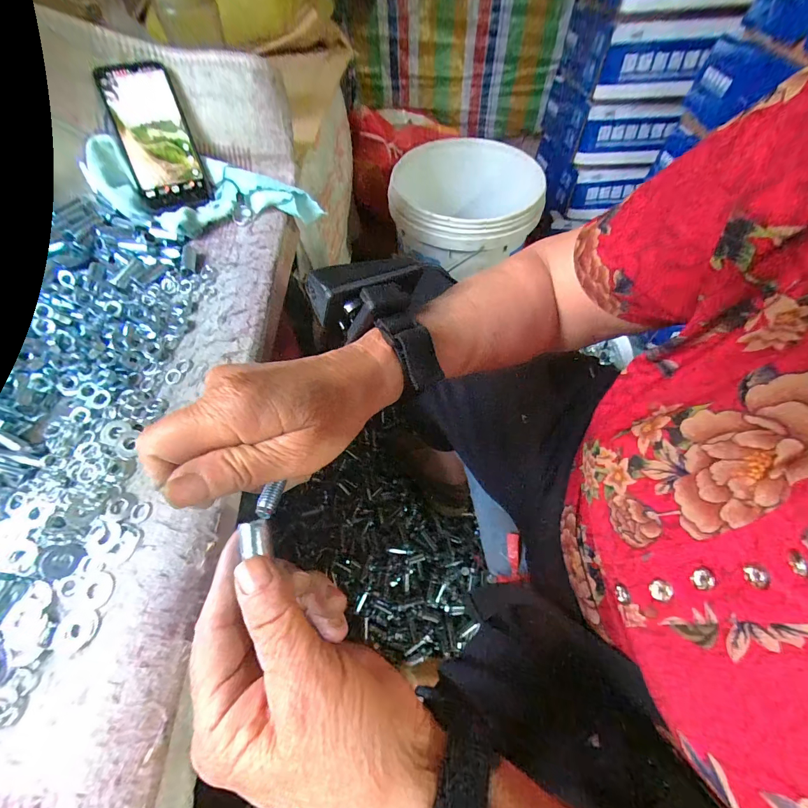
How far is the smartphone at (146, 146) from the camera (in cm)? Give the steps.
Edge pixels: (123, 63), (181, 207)
Real span parallel to the image plane ≈ 17.7 cm
Span in the image = √((181 − 123)² + (207 − 63)²) = 155 px
Focal length ≈ 360 px
Depth = focal length × real span ÷ span in the image = 360 × 17.7 ÷ 155 = 41.1 cm
